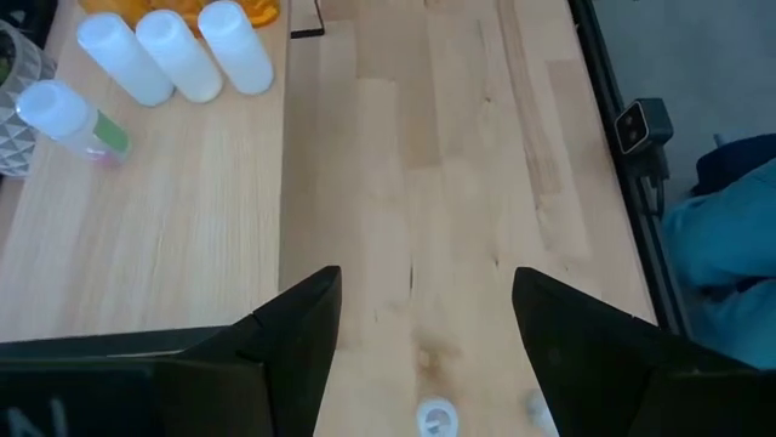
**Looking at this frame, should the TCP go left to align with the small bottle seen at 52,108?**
yes

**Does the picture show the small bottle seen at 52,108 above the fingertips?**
Yes.

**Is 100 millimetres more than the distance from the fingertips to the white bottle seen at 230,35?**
no

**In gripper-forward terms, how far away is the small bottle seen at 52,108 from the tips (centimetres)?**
That'd be 15.2 centimetres.

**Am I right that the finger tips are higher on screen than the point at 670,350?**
Yes.

